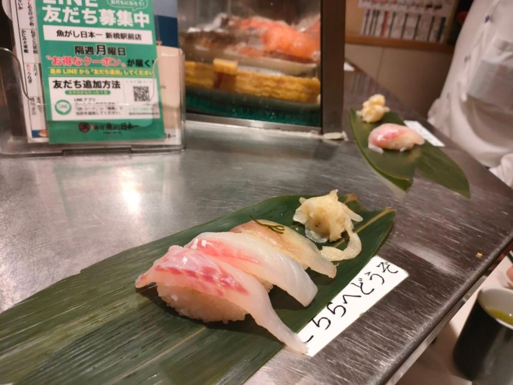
Input: Please tell me the depth of the sushi piece at x=213, y=292 as seen from the camera. Report lengths in m. Format: JSON
Output: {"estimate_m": 0.242}
Input: Who's closer to the camera, the green bamboo leaf plate at x=408, y=159 or the white fish slice at x=289, y=245? Format: JSON
Output: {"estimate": "white fish slice"}
Input: I'd like to know the distance between the sushi piece at x=213, y=292 and the white paper label at x=352, y=302. Report lengths in m. Format: JSON
Output: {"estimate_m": 0.083}
